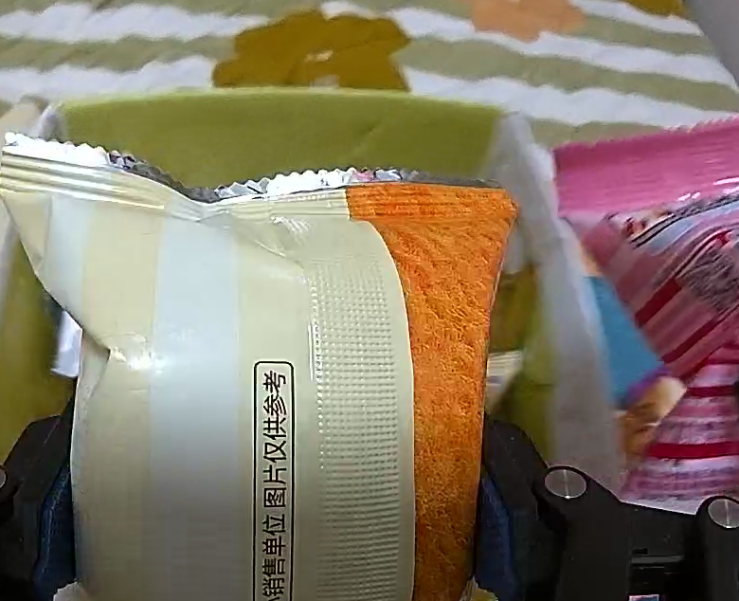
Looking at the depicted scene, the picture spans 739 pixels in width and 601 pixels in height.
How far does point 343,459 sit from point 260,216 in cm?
4.3

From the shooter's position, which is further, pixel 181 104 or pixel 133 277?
pixel 181 104

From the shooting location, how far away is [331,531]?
0.274 feet

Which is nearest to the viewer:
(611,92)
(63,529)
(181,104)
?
(63,529)

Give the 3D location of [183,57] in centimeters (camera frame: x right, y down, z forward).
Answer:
(-25.0, -33.1, 71.8)

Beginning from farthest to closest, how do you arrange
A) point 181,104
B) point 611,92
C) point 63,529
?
point 611,92
point 181,104
point 63,529

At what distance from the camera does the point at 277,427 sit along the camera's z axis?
83 millimetres

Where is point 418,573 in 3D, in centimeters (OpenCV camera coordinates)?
(0.9, 4.5, 8.8)

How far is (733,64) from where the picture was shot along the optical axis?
3.573 ft

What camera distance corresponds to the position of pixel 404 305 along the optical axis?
0.094 meters

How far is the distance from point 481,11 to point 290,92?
0.752 m

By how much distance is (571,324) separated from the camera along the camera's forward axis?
271 mm

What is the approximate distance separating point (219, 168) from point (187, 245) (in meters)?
0.238

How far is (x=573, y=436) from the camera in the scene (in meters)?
0.259

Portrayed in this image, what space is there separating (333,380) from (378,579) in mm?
33

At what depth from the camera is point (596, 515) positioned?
0.080m

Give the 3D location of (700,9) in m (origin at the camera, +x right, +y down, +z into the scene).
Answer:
(0.870, -0.679, 1.165)

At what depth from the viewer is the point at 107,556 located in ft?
0.254

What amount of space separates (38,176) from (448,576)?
0.318 ft

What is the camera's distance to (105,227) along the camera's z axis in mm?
87

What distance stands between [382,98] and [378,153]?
3.5 centimetres

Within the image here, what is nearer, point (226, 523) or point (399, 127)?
point (226, 523)
